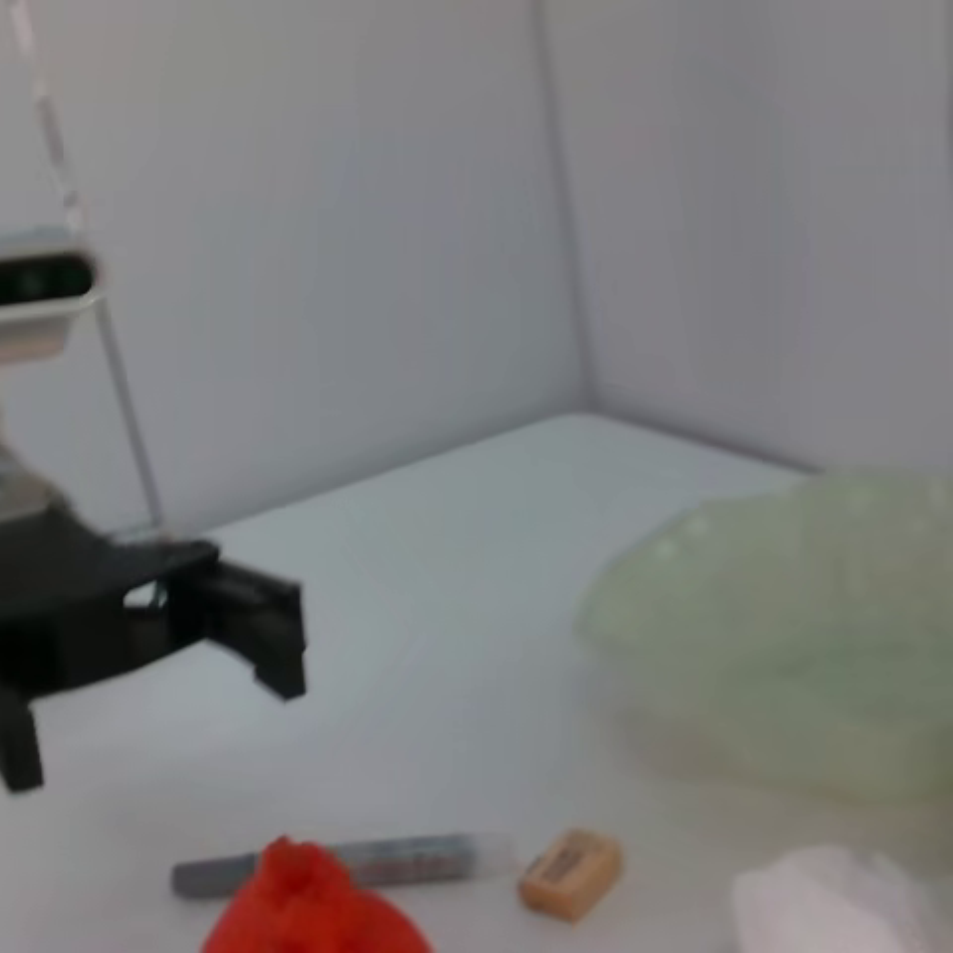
What's your best estimate of how long the small tan eraser is, in inches? Approx. 1.4 in.
Measure the grey glue stick at [368, 860] to the small tan eraser at [568, 870], straight line. Give it in inches. Approx. 2.9 in.
How far is the small tan eraser from me, looking through this camera, in inches? Approx. 15.9 in.
